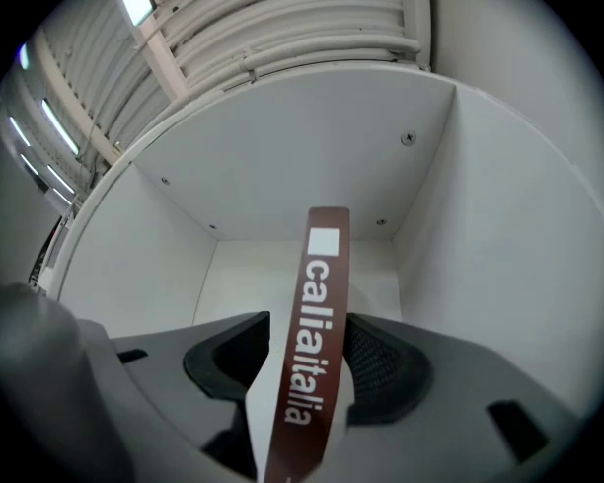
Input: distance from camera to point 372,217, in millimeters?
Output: 212 mm
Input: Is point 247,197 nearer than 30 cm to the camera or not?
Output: Yes
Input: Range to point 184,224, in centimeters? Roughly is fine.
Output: 24 cm
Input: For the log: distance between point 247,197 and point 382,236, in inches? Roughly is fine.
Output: 9 in
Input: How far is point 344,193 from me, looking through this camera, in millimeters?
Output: 181 mm
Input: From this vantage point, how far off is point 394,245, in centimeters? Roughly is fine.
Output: 24 cm
